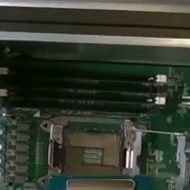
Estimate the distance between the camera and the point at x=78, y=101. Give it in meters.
0.344 meters

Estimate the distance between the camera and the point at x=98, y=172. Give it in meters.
0.343 meters

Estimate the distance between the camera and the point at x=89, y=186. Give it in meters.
0.142 meters

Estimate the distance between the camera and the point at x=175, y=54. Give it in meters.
0.258 meters

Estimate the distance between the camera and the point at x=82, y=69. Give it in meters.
0.347 meters

